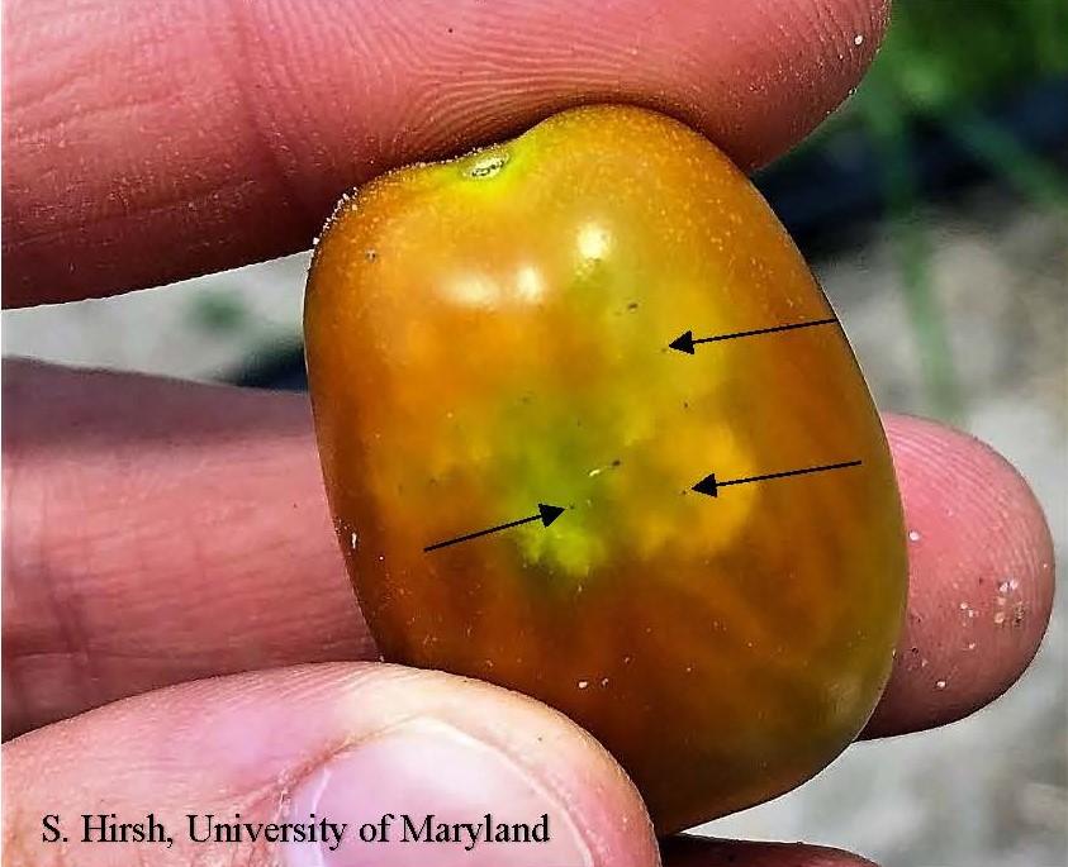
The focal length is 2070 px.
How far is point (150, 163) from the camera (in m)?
0.136
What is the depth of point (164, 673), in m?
0.153
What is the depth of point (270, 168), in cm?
13.6
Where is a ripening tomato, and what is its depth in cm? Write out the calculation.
Location: (620, 441)
Edges: (427, 167), (807, 775)
Size in the image = sqrt((807 - 427)^2 + (775 - 167)^2) = 717 px
Real size: about 3.8 cm
Depth = focal length * real size / size in the image = 2070 * 3.8 / 717 = 11.0 cm
